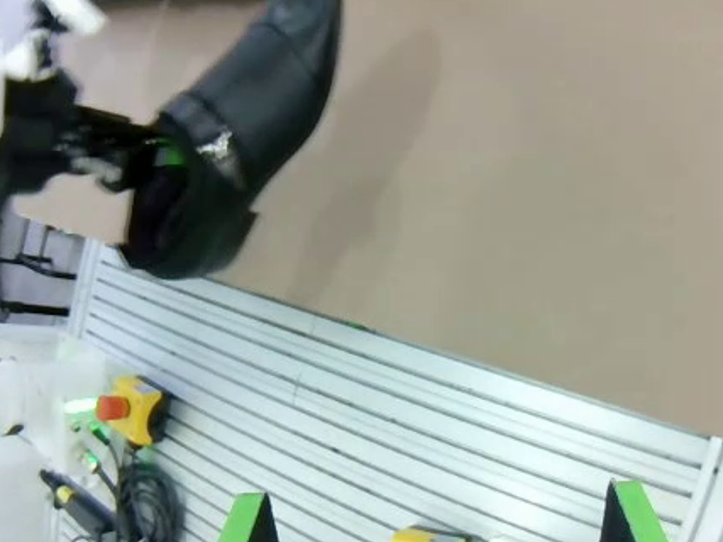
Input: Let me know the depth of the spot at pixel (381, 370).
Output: 694 millimeters
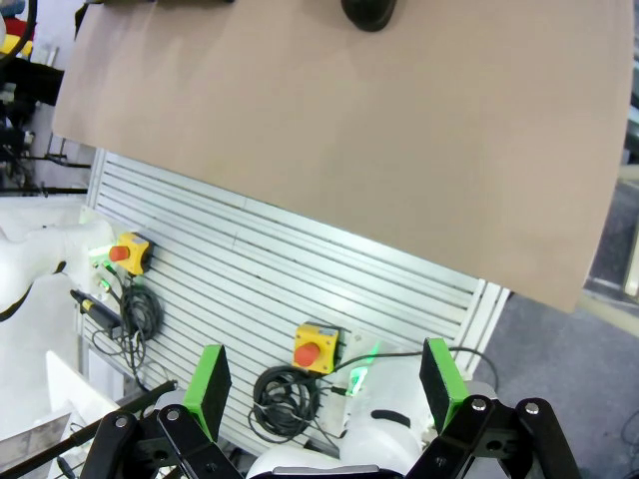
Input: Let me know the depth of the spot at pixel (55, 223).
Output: 962 millimeters
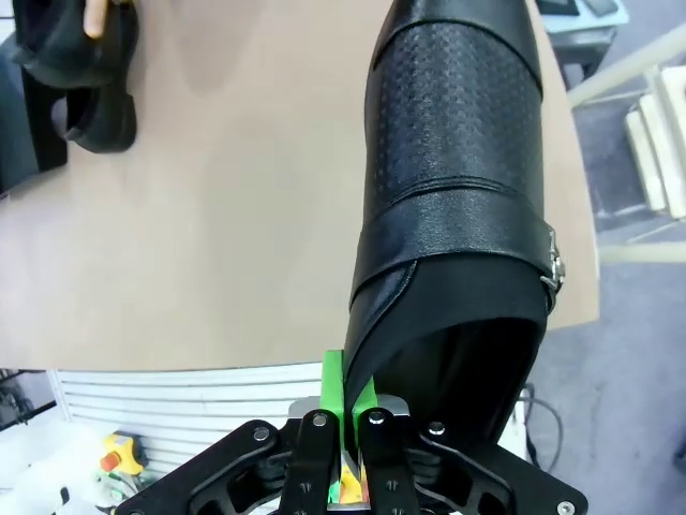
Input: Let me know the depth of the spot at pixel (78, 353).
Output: 534 millimeters
